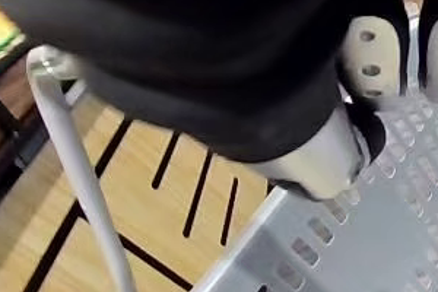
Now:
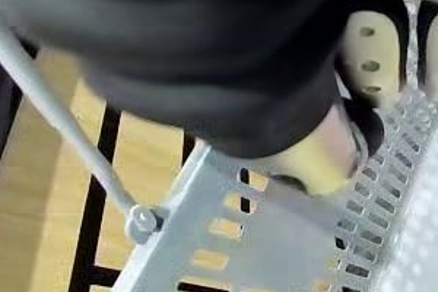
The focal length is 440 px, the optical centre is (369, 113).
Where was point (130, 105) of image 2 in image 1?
on the gripper
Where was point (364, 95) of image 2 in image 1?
on the gripper
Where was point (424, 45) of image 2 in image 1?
on the gripper
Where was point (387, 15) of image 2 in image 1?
on the gripper
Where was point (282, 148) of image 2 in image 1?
on the gripper
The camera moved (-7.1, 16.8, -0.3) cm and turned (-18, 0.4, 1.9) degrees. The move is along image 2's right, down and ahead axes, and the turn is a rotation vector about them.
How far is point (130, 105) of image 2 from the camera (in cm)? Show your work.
Match in image 1: it moves with the camera, so can't triangulate
Estimated depth ≈ 6.8 cm
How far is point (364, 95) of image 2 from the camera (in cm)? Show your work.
Match in image 1: it moves with the camera, so can't triangulate
Estimated depth ≈ 11.3 cm
